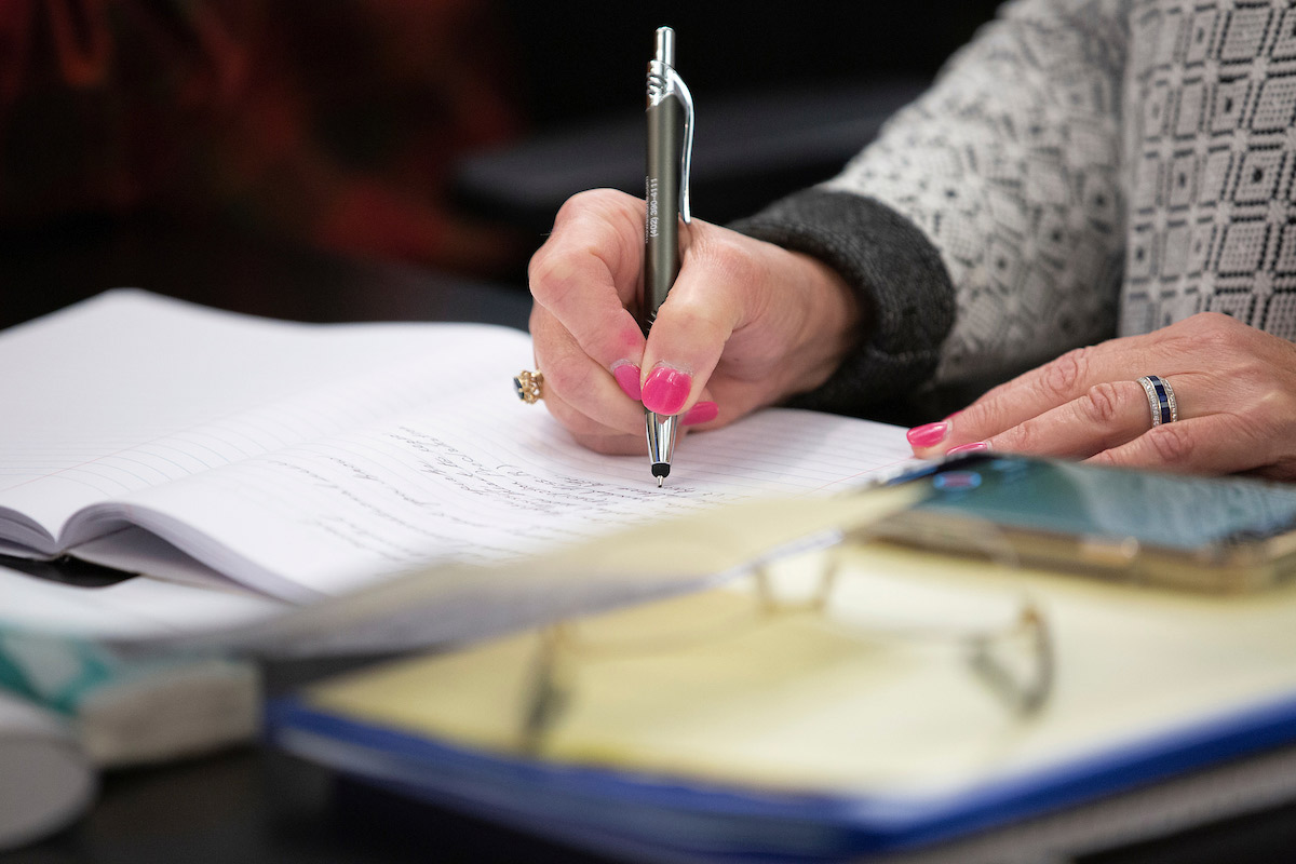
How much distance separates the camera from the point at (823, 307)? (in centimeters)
Approximately 66.0 centimeters.
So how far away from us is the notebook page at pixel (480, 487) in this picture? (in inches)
Roughly 22.3 inches.
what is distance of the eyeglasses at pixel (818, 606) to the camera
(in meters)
The depth is 0.435 meters.
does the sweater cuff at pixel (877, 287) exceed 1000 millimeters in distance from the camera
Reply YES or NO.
NO.
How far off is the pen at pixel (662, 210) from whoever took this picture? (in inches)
About 23.7 inches.
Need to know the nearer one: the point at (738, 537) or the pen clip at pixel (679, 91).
The point at (738, 537) is closer.
